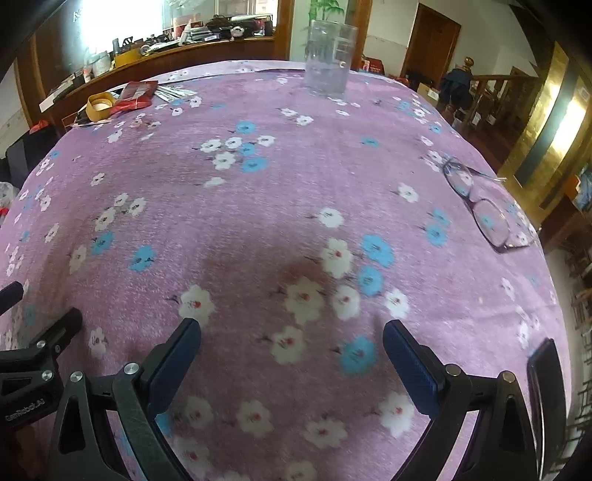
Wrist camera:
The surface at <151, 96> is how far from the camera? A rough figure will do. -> 12 inches
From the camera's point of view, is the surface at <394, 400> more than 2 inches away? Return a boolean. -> true
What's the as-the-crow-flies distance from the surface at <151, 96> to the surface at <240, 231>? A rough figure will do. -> 17 inches
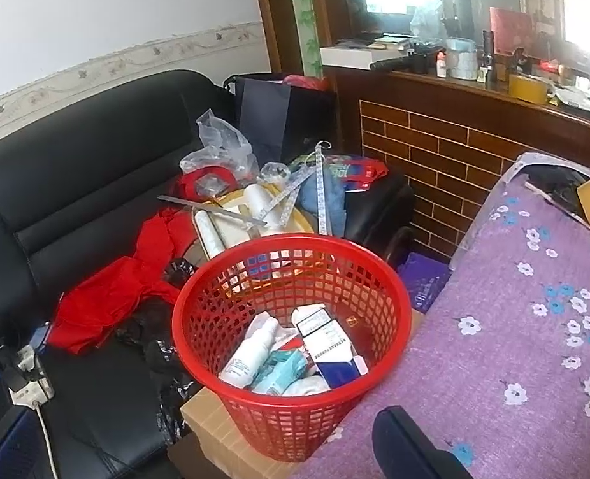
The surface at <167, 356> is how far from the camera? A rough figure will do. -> 28 inches
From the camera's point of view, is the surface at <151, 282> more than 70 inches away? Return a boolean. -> false
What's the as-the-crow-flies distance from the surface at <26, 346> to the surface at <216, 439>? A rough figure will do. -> 25 inches
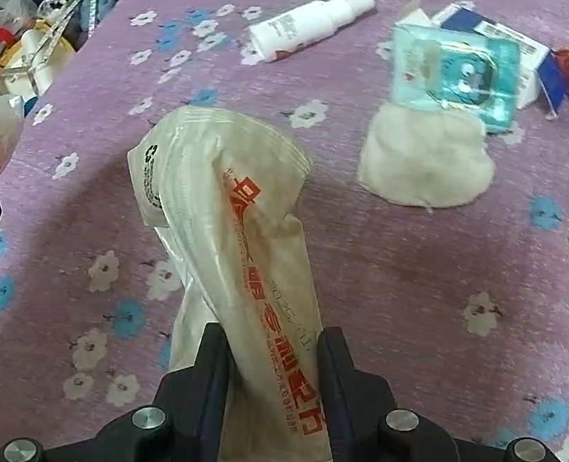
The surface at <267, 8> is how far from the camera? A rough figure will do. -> 13 inches
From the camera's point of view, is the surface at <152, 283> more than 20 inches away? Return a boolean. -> false
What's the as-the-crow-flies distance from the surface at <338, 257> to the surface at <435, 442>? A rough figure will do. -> 6 inches
